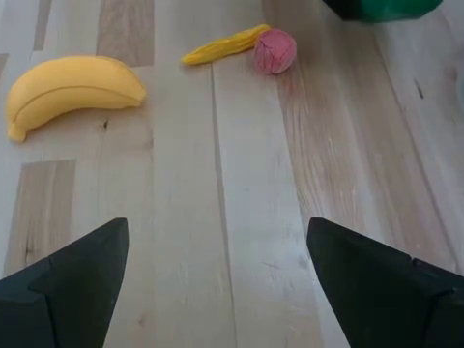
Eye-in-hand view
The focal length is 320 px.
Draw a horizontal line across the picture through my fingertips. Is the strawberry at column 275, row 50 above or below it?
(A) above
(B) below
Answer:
A
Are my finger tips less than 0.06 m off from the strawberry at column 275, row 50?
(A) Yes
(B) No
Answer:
B
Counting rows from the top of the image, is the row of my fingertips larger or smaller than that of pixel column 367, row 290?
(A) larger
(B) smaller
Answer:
B
